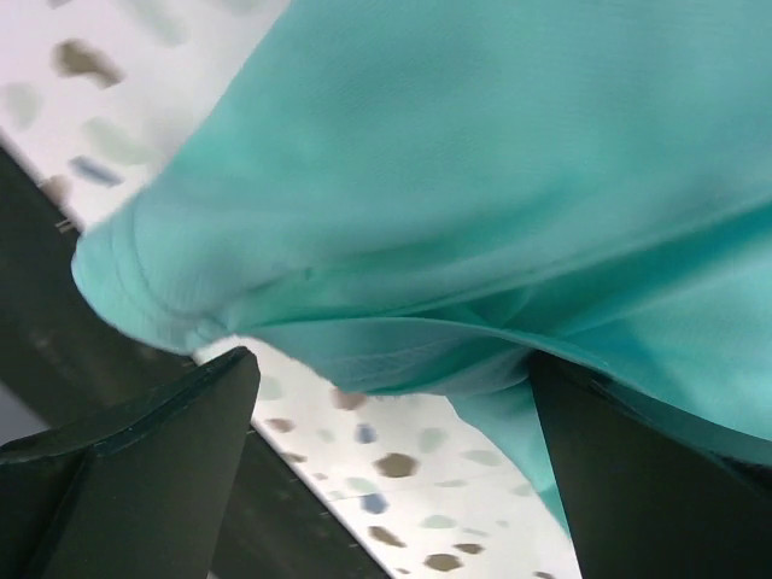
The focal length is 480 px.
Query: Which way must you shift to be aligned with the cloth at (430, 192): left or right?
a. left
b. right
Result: b
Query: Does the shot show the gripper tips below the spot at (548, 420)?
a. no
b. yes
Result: a
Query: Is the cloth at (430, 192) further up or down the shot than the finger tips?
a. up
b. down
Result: a
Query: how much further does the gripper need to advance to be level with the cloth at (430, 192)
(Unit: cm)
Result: 1.8 cm
